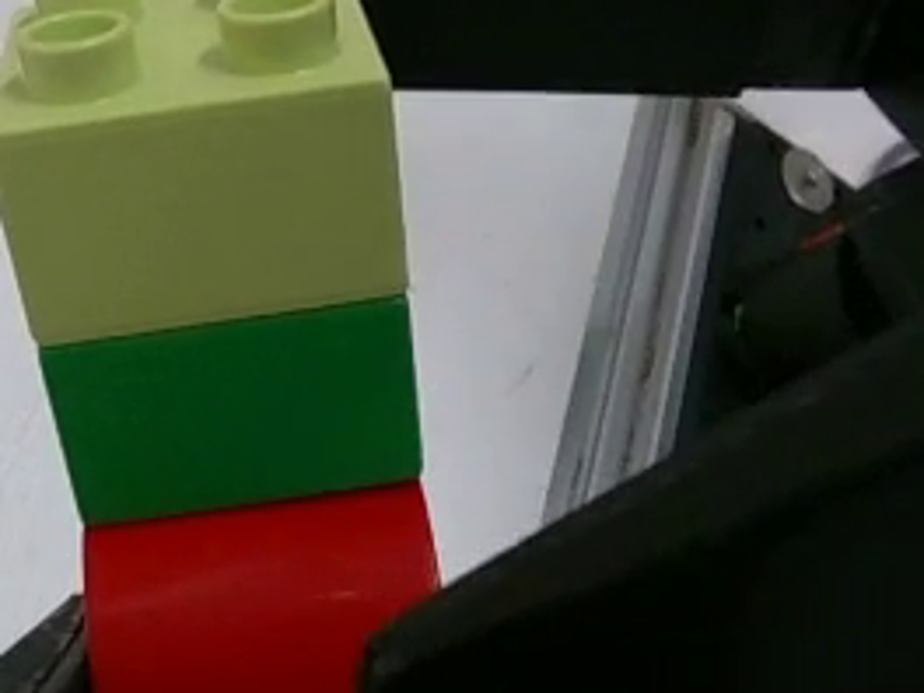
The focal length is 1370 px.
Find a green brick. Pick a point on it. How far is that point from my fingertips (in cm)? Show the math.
Where the fingertips would meet: pixel (278, 631), depth ≈ 14.9 cm
Green brick: pixel (264, 407), depth ≈ 12.2 cm
Forward = object depth - fingertip depth = 12.2 - 14.9 = -2.7 cm
Right of the fingertips ≈ 0.0 cm
Down from the fingertips ≈ -2.3 cm
Total distance = √(forward² + right² + down²) = √((-2.7)² + 0.0² + (-2.3)²) = 3.5 cm
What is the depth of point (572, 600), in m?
0.076
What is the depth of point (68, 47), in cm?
10.6
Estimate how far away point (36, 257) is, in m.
0.111
